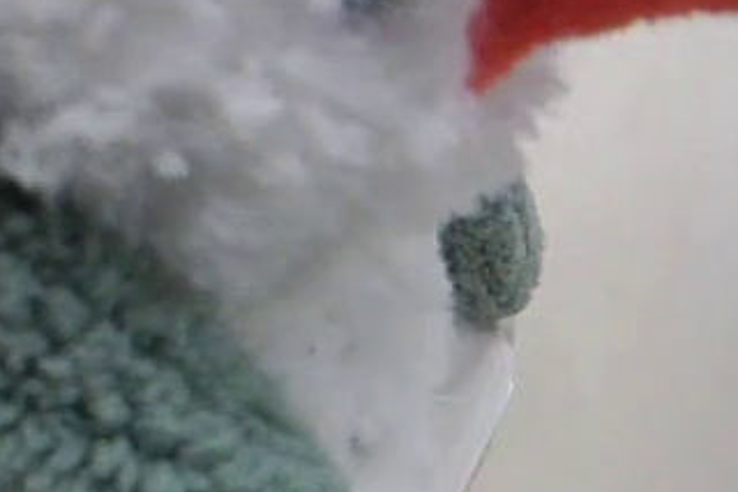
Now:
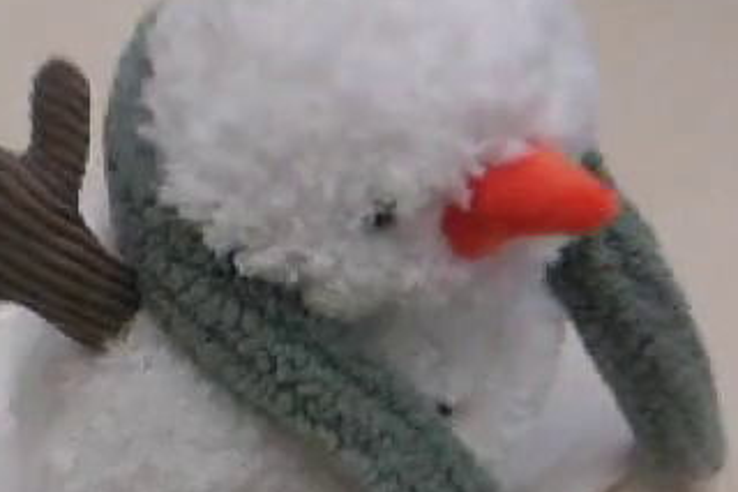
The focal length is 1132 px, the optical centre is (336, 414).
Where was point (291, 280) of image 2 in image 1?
[164, 177]
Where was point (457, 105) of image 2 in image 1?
out of view
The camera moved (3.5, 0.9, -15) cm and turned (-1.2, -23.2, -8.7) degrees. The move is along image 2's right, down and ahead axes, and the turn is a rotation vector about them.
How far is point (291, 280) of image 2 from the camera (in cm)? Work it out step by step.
In image 1: (164, 177)
Lens distortion: small
With the camera's turn undone = (164, 177) rotated by (1.2, 23.2, 8.7) degrees = (670, 157)
Shift in x = 670 - 291 = 379 px
Pixels from centre = 670 - 336 = 334 px
Depth = (focal length * move right - pixels from centre * move ahead) / shift = (1132 * 3.5 - 334 * (-15)) / 379 = (3962 - (-5010)) / 379 = 8972 / 379 = 23.7 cm
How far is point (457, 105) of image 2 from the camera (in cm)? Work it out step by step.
In image 1: out of view, so can't triangulate
Estimated depth ≈ 22.3 cm
